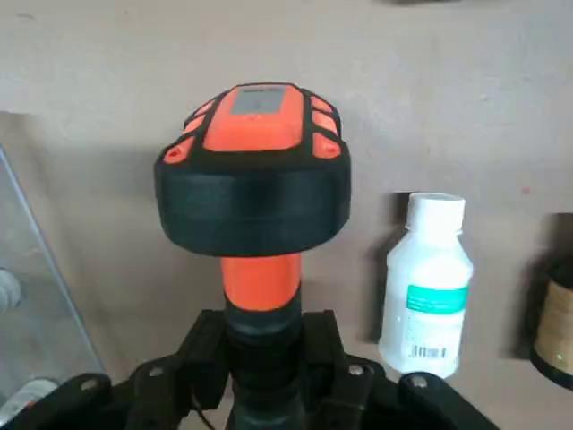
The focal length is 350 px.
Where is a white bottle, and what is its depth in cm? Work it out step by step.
Pixel: (431, 269)
Edge pixels: (387, 279), (467, 288)
Apparent size = √((467 − 387)² + (288 − 279)²) = 81 px
Actual size ≈ 4.1 cm
Depth = focal length × actual size / apparent size = 350 × 4.1 / 81 = 17.7 cm
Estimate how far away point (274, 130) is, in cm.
9.9
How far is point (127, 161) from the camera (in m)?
0.207
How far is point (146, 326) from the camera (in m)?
0.232
